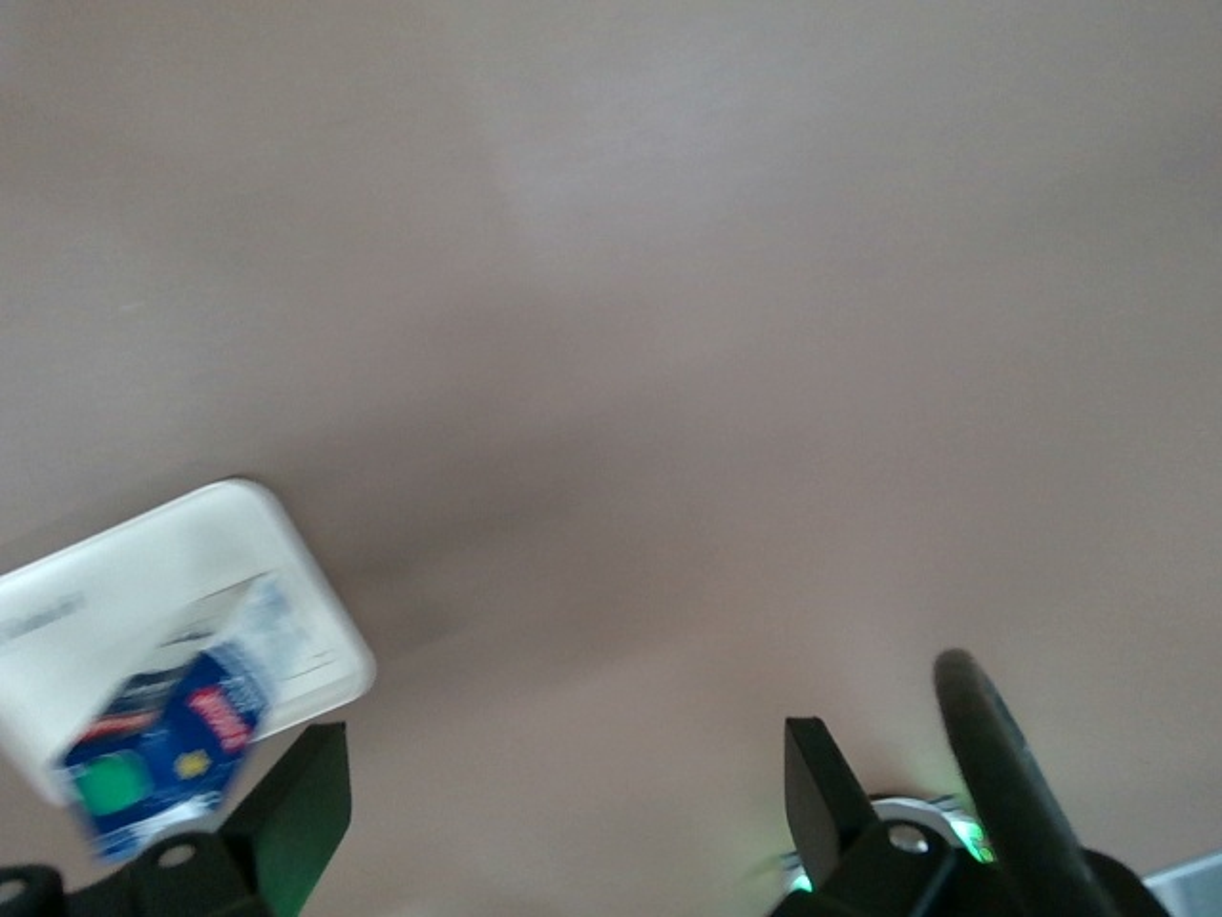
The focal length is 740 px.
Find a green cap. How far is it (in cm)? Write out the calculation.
Position in the image: (111, 782)
Endpoints: (80, 796), (146, 768)
Size in the image = sqrt((146 - 80)^2 + (796 - 768)^2) = 72 px
True size: about 3.9 cm
Depth = focal length * true size / size in the image = 740 * 3.9 / 72 = 40.1 cm
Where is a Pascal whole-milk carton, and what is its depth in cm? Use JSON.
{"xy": [155, 763], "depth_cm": 42.0}
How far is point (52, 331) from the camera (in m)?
0.54
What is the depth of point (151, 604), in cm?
61.2
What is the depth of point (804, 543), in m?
0.64
